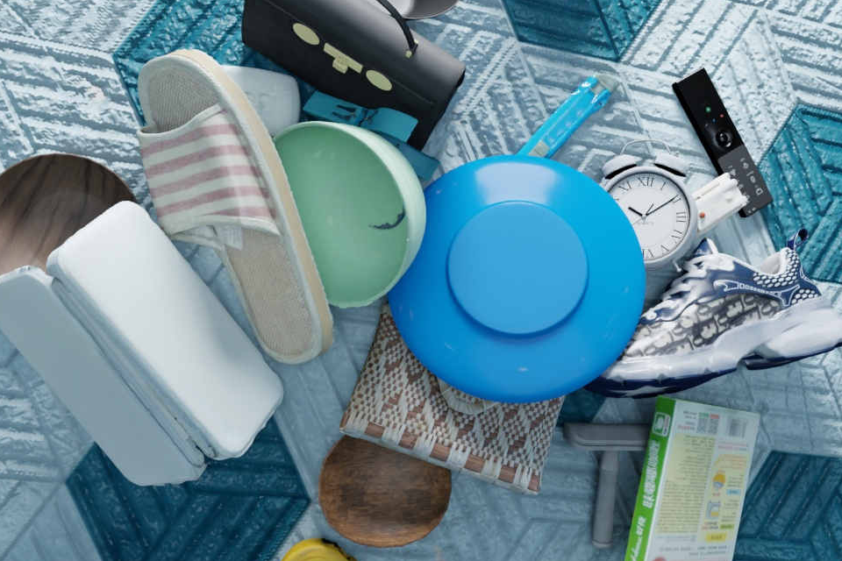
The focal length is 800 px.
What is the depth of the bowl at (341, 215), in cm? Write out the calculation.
Opposite edges: (303, 121), (366, 305)
Physical span parallel to the image plane: about 15.9 cm
Span in pixels = sqrt((366 - 303)^2 + (305 - 121)^2) = 194 px
Distance from the camera = focal length * physical span / span in pixels = 800 * 15.9 / 194 = 65.6 cm
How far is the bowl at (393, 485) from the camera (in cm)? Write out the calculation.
Opposite edges: (318, 476), (441, 519)
Physical span parallel to the image plane: about 11.2 cm
Span in pixels = sqrt((441 - 318)^2 + (519 - 476)^2) = 130 px
Distance from the camera = focal length * physical span / span in pixels = 800 * 11.2 / 130 = 68.9 cm
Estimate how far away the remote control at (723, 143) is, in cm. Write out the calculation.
Opposite edges: (687, 76), (759, 210)
Physical span parallel to the image plane: about 14.8 cm
Span in pixels = sqrt((759 - 687)^2 + (210 - 76)^2) = 152 px
Distance from the camera = focal length * physical span / span in pixels = 800 * 14.8 / 152 = 77.9 cm
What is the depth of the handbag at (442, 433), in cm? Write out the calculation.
Opposite edges: (361, 371), (551, 441)
Physical span parallel to the image plane: about 17.6 cm
Span in pixels = sqrt((551 - 361)^2 + (441 - 371)^2) = 202 px
Distance from the camera = focal length * physical span / span in pixels = 800 * 17.6 / 202 = 69.7 cm
